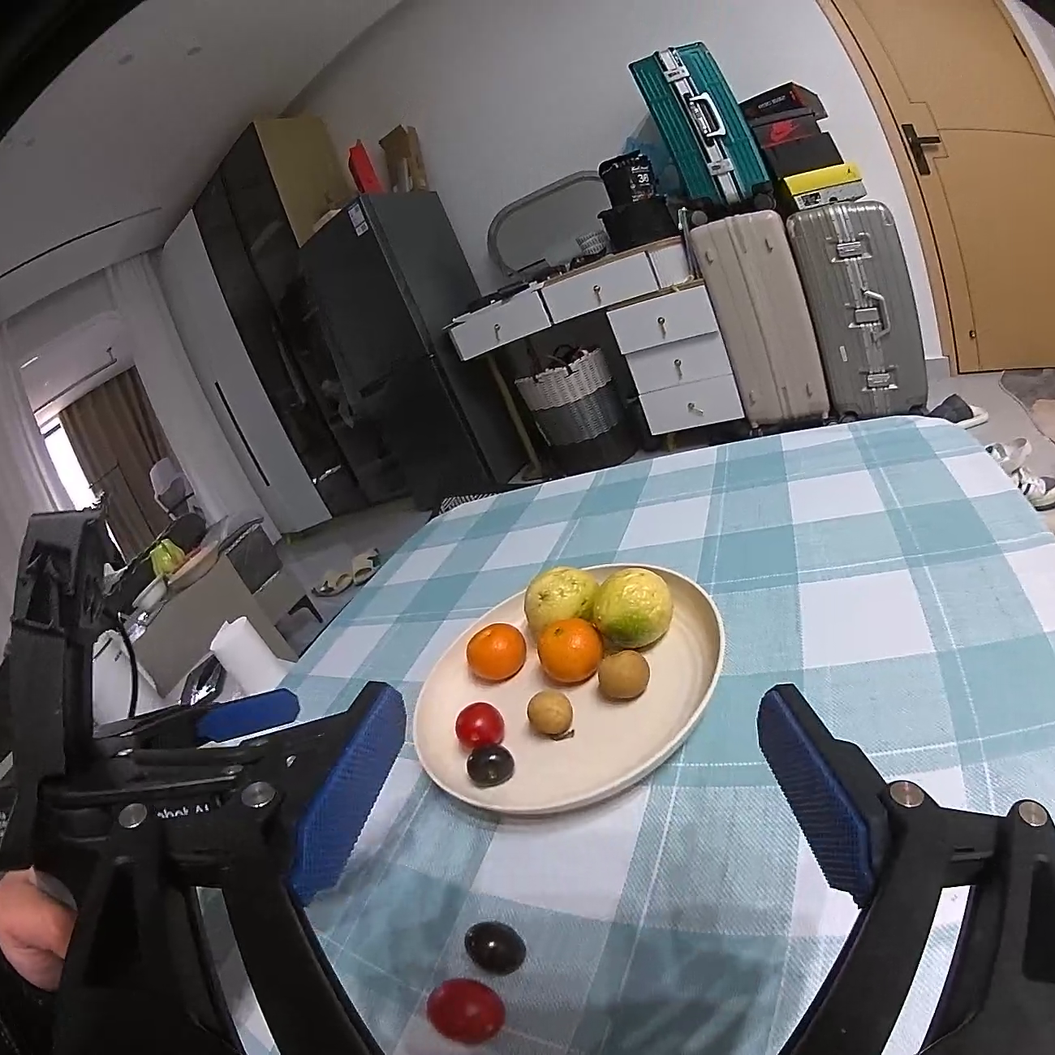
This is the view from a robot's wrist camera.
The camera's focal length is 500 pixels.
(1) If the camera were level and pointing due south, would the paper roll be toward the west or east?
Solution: east
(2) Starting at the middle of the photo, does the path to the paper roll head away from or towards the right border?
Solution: away from
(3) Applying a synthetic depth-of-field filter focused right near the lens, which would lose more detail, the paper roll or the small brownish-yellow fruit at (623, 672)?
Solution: the paper roll
